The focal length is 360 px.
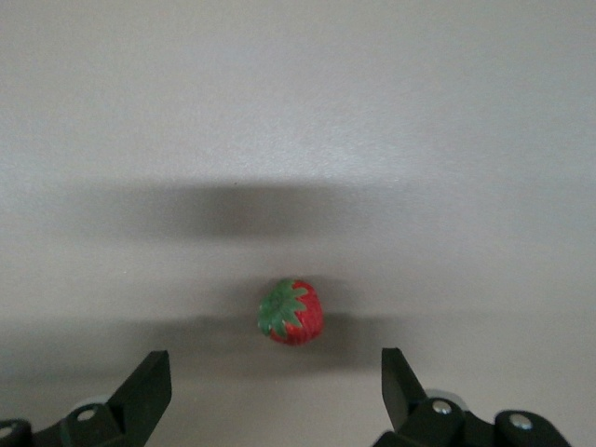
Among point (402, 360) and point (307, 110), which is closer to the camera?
point (402, 360)

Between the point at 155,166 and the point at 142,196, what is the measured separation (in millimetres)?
17

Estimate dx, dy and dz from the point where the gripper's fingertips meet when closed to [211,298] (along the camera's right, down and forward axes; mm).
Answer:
(-36, -21, 27)

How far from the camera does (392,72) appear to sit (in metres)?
0.18

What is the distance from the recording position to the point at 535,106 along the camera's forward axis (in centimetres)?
18.3

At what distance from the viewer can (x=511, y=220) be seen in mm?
189

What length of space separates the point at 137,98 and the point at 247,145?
5.9cm

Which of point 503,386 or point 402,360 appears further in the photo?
point 503,386

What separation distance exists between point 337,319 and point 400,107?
0.12 metres

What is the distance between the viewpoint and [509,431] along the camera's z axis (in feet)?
0.30

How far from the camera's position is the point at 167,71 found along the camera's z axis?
17.6 centimetres

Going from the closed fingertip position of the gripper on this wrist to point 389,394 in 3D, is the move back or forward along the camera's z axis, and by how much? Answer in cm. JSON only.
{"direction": "back", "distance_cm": 2.9}

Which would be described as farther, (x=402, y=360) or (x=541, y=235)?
(x=541, y=235)

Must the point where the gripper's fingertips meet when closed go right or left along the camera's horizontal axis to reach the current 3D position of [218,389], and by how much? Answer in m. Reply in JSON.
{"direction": "left", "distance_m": 0.034}

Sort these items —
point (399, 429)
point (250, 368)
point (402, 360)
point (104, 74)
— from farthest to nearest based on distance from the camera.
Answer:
point (250, 368)
point (104, 74)
point (402, 360)
point (399, 429)

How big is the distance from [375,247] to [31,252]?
17.8cm

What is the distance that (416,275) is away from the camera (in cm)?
19.2

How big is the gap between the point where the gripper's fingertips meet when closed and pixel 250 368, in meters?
0.04

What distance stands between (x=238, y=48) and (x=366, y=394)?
19.3cm

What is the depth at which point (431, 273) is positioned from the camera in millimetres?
192

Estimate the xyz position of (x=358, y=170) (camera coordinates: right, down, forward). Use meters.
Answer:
(0.030, -0.028, 0.184)

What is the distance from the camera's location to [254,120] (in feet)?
0.59

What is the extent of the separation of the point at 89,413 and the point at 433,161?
176 mm

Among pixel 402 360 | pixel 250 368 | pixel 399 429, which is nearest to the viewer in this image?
pixel 399 429

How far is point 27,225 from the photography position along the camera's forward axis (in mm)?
182

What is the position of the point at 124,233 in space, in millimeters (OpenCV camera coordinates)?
(-90, 4, 184)

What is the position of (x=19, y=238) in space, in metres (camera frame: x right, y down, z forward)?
(-0.144, 0.007, 0.183)
